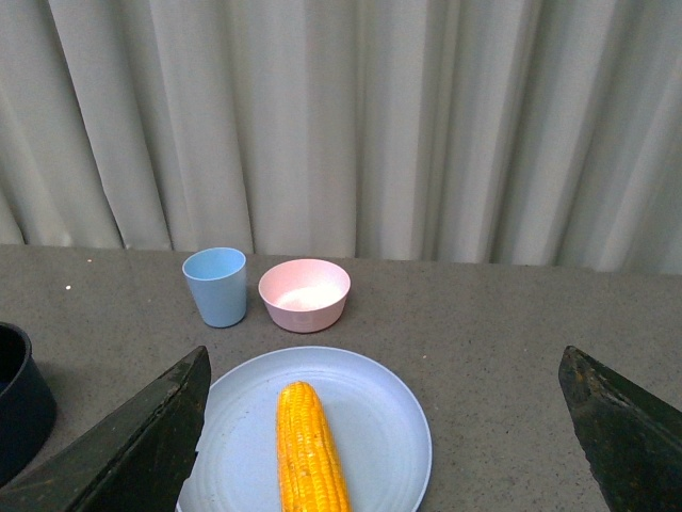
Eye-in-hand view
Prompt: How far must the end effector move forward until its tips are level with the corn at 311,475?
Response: approx. 0.121 metres

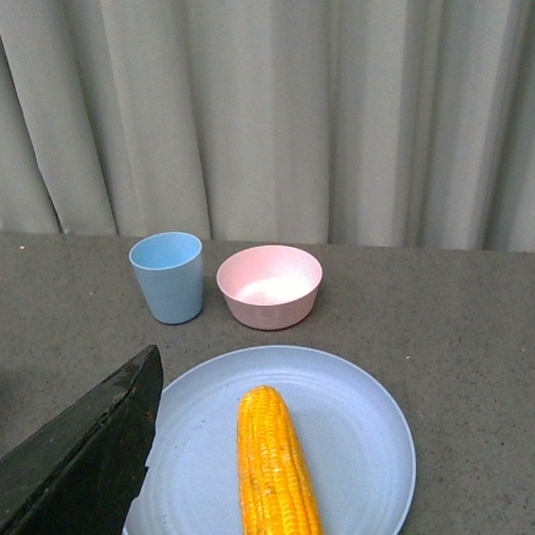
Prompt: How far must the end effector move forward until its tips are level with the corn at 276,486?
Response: approx. 0.126 metres

